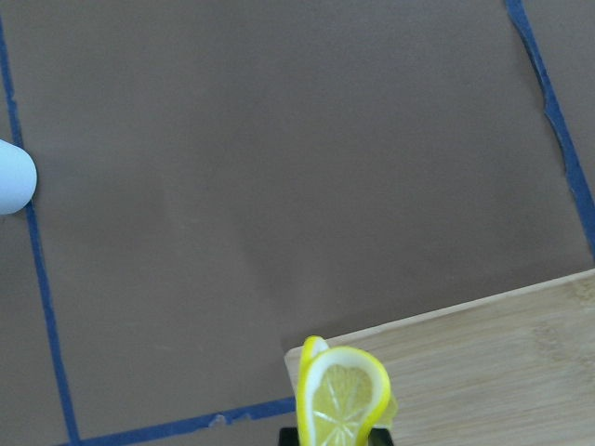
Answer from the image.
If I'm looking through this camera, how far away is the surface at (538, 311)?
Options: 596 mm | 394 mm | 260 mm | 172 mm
260 mm
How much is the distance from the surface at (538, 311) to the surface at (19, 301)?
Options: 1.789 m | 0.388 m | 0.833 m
0.388 m
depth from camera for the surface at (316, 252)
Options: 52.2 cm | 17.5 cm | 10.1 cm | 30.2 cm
30.2 cm
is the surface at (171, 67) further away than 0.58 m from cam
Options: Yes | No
No
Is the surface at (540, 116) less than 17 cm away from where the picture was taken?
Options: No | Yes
No
